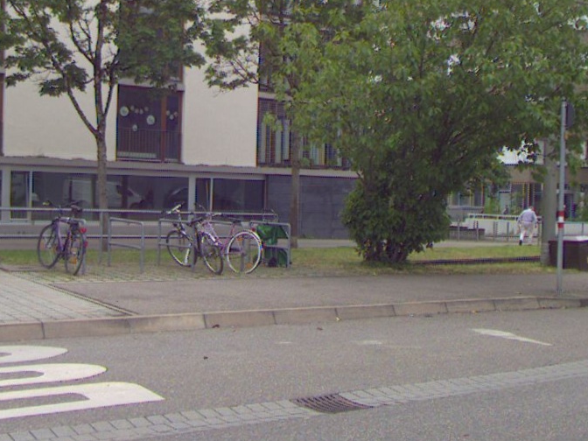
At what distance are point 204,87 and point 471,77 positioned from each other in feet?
55.3

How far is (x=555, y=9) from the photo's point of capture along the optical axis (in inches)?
599

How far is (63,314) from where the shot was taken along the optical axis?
877 centimetres

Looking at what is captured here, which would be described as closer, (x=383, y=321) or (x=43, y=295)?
(x=43, y=295)

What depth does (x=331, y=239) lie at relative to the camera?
26.0 m

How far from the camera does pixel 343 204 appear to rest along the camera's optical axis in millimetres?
16980

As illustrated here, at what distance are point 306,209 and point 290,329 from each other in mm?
21923

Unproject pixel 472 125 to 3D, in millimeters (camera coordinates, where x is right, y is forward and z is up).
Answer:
(3263, 16822, 1714)

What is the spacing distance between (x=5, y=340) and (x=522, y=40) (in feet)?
37.7

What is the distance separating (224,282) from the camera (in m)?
12.3

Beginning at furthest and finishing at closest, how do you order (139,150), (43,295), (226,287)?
1. (139,150)
2. (226,287)
3. (43,295)

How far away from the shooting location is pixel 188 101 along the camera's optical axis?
2961cm

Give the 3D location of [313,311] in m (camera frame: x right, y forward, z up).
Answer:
(0.21, 10.93, -1.09)

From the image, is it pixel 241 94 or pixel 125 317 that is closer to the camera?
pixel 125 317

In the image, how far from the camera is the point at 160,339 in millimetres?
8575

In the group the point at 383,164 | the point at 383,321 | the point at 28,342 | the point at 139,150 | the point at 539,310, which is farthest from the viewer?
the point at 139,150

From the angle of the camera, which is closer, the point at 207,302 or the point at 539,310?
the point at 207,302

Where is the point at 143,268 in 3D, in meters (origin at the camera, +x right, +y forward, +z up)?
(-2.40, 13.57, -0.73)

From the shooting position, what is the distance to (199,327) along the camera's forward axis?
373 inches

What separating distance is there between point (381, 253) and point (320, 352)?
28.2 feet

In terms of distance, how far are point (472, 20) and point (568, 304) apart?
4669 millimetres

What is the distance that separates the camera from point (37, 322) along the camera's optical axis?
8.57 m

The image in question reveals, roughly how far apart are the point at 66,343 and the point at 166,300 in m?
2.03
